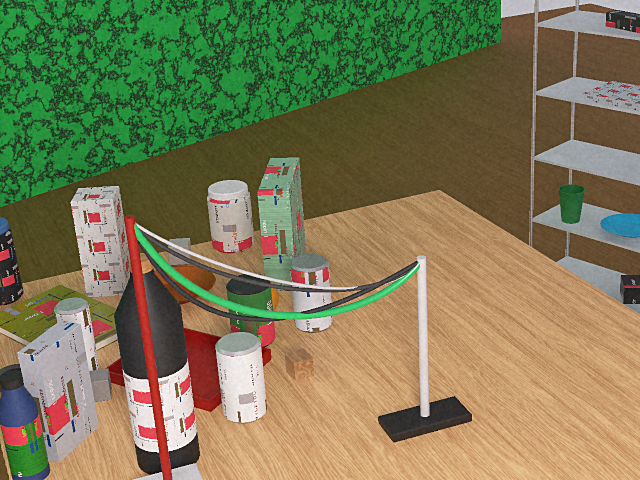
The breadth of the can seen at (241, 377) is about 0.2 feet.
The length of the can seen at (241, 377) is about 0.4 feet.
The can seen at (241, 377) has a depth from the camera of 4.8 feet.
